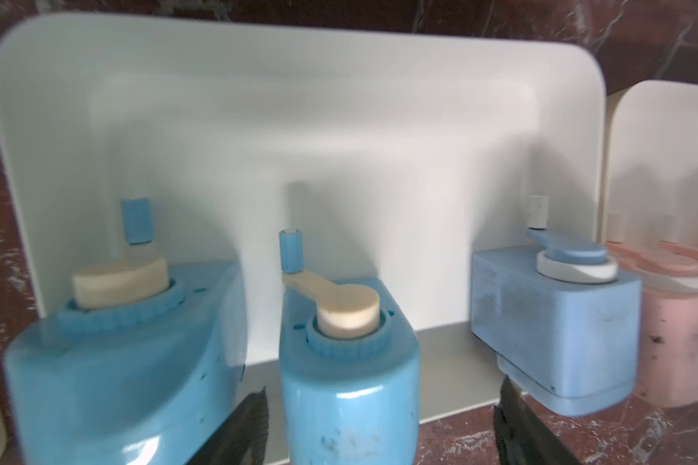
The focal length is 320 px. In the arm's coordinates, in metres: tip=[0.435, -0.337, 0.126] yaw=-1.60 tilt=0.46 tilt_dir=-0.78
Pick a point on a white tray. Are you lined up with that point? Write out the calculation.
White tray: pixel (382, 141)
Where the gripper would land: (362, 366)
Error right in the image ≈ 0.036 m
Error up in the image ≈ 0.080 m
Image right, in the arm's axes = (cos(yaw), sin(yaw)) = (cos(-1.60), sin(-1.60)) = (-0.029, -1.000)
Image up, in the arm's axes = (-sin(yaw), cos(yaw)) = (1.000, -0.029)
Move = error right × image right + error up × image up = 0.036 × (-0.029, -1.000) + 0.080 × (1.000, -0.029) = (0.079, -0.038) m
Goal = tip + move = (0.435, -0.337) + (0.079, -0.038) = (0.514, -0.375) m
Length of the move = √(0.079² + (-0.038)²) = 0.088 m
Lined up (within 0.02 m)? 0.088 ≥ 0.02, so no
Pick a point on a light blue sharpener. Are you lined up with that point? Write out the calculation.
Light blue sharpener: pixel (350, 382)
Where the gripper would land: (362, 366)
Error right in the image ≈ -0.005 m
Error up in the image ≈ -0.003 m
Image right, in the arm's axes = (cos(yaw), sin(yaw)) = (cos(-1.60), sin(-1.60)) = (-0.029, -1.000)
Image up, in the arm's axes = (-sin(yaw), cos(yaw)) = (1.000, -0.029)
Move = error right × image right + error up × image up = -0.005 × (-0.029, -1.000) + (-0.003) × (1.000, -0.029) = (-0.003, 0.005) m
Goal = tip + move = (0.435, -0.337) + (-0.003, 0.005) = (0.432, -0.332) m
Length of the move = √((-0.003)² + 0.005²) = 0.006 m
Lined up (within 0.02 m)? 0.006 < 0.02, so yes
